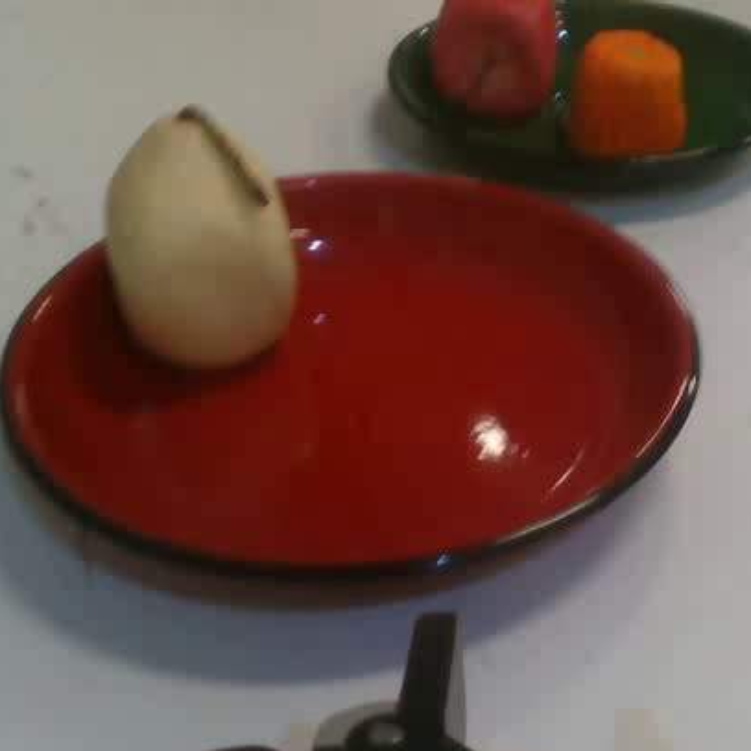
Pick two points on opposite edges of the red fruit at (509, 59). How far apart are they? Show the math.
Actual span ~ 6.6 cm
Edge pixels: (432, 59), (556, 59)
Apparent span = 556 - 432 = 124 px
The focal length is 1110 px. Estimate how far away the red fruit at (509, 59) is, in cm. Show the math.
Depth = focal length * actual span / apparent span = 1110 * 6.6 / 124 = 59.1 cm
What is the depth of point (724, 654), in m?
0.336
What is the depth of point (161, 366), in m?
0.420
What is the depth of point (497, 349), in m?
0.446
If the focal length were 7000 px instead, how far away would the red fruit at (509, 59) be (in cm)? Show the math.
Depth = focal length * actual span / apparent span = 7000 * 6.6 / 124 = 372.6 cm
